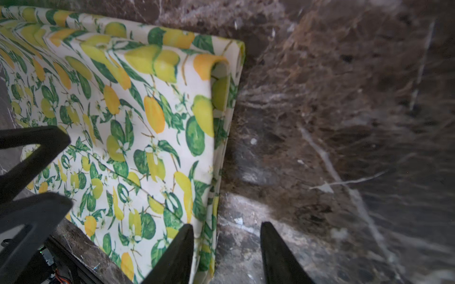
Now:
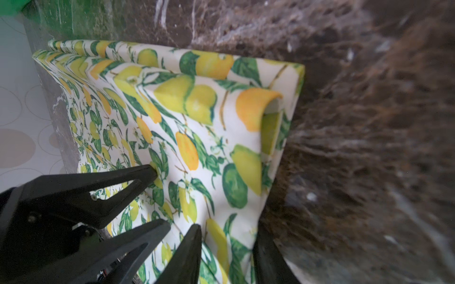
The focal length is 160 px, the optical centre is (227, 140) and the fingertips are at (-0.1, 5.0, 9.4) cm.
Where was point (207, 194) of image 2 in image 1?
[173, 151]
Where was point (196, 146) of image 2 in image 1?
[162, 108]
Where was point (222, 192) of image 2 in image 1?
[185, 145]
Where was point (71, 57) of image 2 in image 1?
[21, 23]
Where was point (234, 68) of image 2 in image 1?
[194, 43]
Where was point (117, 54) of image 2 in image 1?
[80, 25]
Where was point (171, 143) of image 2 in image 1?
[139, 109]
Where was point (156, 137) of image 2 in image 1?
[124, 105]
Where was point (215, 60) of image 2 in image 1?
[179, 36]
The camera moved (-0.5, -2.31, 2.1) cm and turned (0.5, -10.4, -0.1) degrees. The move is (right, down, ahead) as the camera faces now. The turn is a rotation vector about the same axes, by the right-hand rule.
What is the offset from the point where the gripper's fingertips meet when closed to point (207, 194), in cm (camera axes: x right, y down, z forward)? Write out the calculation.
Same point in image 1: (173, 151)
Lens distortion: small
Corrected for the turn = (173, 151) rotated by (-0.5, 10.4, 0.1) degrees = (204, 152)
Disparity in y = 152 - 194 = -42 px
Pixels from centre = 152 - 140 = 12 px
Depth = (focal length * move down - pixels from centre * move ahead) / disparity = (160 * (-2.31) - 12 * 2.1) / (-42) = (-369.6 - 25.2) / (-42) = -394.8 / (-42) = 9.4 cm
Right of the camera: about -1.2 cm
Down from the camera: about 3.0 cm
From the fingertips = (right, down, depth) - fingertips = (-1.2, 3.0, 9.4) - (-0.1, 5.0, 9.4) = (-1.1, -2.0, 0.0) cm
Between the fingers? no
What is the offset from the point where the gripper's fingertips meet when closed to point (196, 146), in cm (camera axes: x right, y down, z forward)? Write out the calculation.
Same point in image 1: (162, 108)
Lens distortion: small
Corrected for the turn = (162, 108) rotated by (-0.5, 10.4, 0.1) degrees = (194, 111)
Disparity in y = 111 - 146 = -35 px
Pixels from centre = 111 - 140 = -29 px
Depth = (focal length * move down - pixels from centre * move ahead) / disparity = (160 * (-2.31) - (-29) * 2.1) / (-35) = (-369.6 - (-60.9)) / (-35) = -308.7 / (-35) = 8.8 cm
Right of the camera = (x - centre x) * depth / focal length = (196 - 227) * 8.8 / 160 = -1.7 cm
Down from the camera = (y - centre y) * depth / focal length = (146 - 140) * 8.8 / 160 = 0.3 cm
From the fingertips = (right, down, depth) - fingertips = (-1.7, 0.3, 8.8) - (-0.1, 5.0, 9.4) = (-1.6, -4.7, -0.6) cm
Between the fingers? no
